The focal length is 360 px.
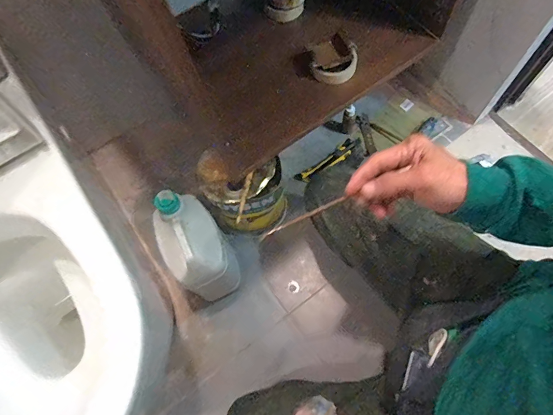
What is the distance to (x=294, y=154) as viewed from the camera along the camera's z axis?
92.2 centimetres

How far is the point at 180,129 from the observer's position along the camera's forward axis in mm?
895

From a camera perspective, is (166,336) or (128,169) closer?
(166,336)

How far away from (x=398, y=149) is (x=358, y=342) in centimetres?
53.0

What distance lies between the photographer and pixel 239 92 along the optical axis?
2.819 ft

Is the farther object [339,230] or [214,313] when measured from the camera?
[214,313]

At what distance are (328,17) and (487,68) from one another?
40.0 cm

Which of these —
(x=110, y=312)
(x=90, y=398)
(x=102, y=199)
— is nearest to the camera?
(x=90, y=398)

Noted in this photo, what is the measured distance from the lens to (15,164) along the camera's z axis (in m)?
0.52

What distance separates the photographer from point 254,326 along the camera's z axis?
81.4cm

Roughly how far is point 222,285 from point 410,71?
70.3cm

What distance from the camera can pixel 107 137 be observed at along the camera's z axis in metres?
0.85

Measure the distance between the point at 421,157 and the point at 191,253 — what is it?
1.337 ft

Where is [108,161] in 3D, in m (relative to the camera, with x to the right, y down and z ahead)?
(-0.394, -0.109, 0.872)

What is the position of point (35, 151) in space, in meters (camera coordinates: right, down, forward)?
(-0.333, -0.077, 0.518)

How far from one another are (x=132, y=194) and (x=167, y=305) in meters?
0.29

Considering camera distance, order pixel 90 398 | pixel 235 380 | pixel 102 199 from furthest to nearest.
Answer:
pixel 102 199
pixel 235 380
pixel 90 398

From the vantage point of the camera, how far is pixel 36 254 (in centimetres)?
62.7

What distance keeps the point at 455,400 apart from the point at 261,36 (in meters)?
0.75

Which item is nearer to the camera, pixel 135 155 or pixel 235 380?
pixel 235 380

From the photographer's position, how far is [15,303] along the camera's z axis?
0.60 metres

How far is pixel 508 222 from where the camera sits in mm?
346

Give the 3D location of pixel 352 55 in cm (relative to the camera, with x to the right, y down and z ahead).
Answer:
(14.6, -28.9, 66.8)
